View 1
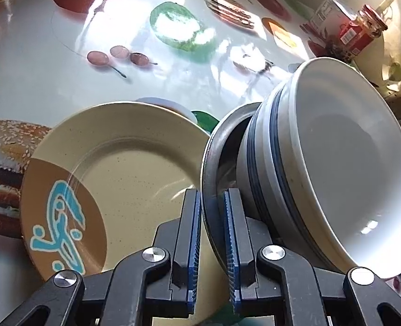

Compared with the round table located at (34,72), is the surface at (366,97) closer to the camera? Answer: yes
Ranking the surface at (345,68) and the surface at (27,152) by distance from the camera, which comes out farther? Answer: surface at (27,152)
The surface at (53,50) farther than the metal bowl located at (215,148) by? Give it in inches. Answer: 3.5
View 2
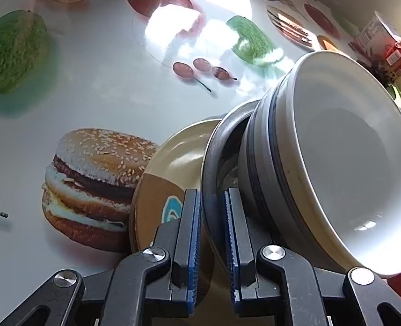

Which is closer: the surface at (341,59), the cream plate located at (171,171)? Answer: surface at (341,59)
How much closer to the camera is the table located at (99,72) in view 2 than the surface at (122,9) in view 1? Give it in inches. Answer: 2.7
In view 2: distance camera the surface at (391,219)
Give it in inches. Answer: 5.2
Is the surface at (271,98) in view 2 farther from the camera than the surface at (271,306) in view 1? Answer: yes
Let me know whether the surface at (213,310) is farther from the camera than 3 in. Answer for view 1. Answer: yes
